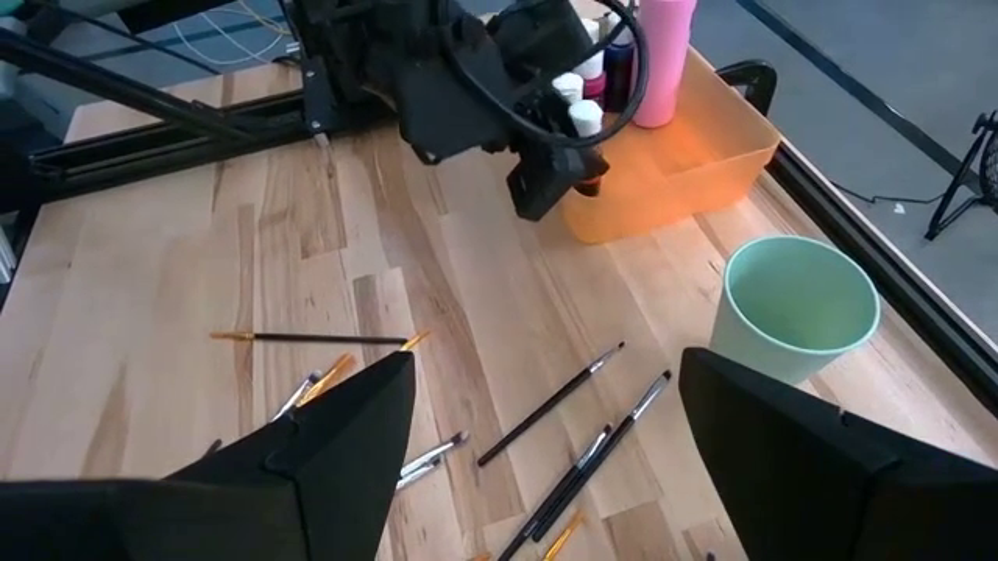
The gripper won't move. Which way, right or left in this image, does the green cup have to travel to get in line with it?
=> Left
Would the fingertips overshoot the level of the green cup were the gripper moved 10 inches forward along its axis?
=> Yes
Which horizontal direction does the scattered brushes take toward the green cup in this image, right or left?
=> Right
